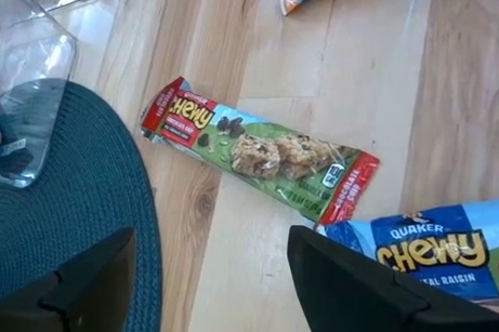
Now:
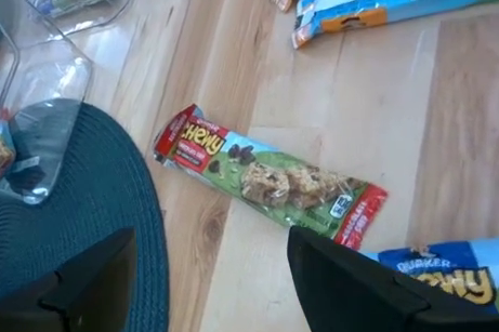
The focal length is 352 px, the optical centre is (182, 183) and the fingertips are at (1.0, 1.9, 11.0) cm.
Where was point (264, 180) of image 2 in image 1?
[255, 151]
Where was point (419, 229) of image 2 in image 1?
[412, 195]
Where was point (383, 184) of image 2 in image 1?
[375, 151]
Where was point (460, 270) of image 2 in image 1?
[453, 234]
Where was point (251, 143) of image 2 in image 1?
[240, 114]
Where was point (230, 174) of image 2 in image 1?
[219, 147]
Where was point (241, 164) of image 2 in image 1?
[231, 137]
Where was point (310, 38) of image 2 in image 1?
[299, 3]
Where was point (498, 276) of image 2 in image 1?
[491, 238]
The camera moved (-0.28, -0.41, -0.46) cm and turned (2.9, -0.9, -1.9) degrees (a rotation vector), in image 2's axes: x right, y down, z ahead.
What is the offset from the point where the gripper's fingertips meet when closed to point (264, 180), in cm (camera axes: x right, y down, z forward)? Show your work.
Same point in image 1: (255, 151)
Lens distortion: small
With the camera's turn undone = (255, 151) rotated by (-2.9, 0.9, 1.9) degrees = (261, 171)
Parallax in y = 171 - 180 = -9 px, too small to triangulate
Depth by eye ≈ 17.9 cm
Right of the camera = (x - centre x) × depth / focal length = (264 - 182) × 17.9 / 352 = 4.2 cm
Down from the camera = (y - centre y) × depth / focal length = (180 - 183) × 17.9 / 352 = -0.2 cm
From the fingertips = (right, down, depth) - fingertips = (4.2, -0.2, 17.9) - (1.0, 1.9, 11.0) = (3.2, -2.1, 6.9) cm
Is that point where the fingertips would close? no
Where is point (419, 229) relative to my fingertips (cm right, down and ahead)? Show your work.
Same point in image 1: (412, 195)
Lens distortion: small
With the camera's turn undone = (412, 195) rotated by (-2.9, 0.9, 1.9) degrees = (420, 221)
Parallax in y = 221 - 229 = -8 px, too small to triangulate
Depth by eye ≈ 14.8 cm
Right of the camera ≈ 10.1 cm
Down from the camera ≈ 2.0 cm
From the fingertips = (right, down, depth) - fingertips = (10.1, 2.0, 14.8) - (1.0, 1.9, 11.0) = (9.1, 0.1, 3.8) cm
Is that point where the fingertips would close? no
